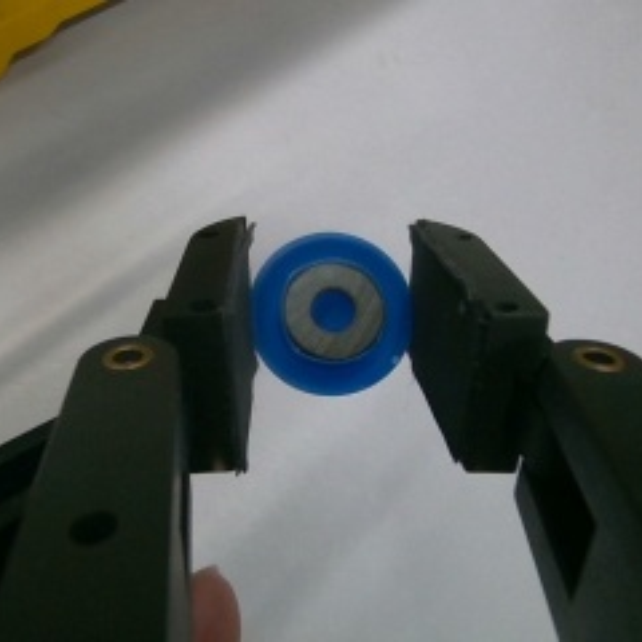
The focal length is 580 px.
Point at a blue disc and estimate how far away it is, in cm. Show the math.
Pixel: (319, 375)
Edges: (333, 234), (333, 394)
Size in pixels = 394 - 234 = 160 px
Physical size ~ 2.7 cm
Distance from the camera = focal length * physical size / size in pixels = 580 * 2.7 / 160 = 9.8 cm
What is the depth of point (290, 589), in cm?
17.3
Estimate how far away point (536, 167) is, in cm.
25.3
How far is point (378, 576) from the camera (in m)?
0.178
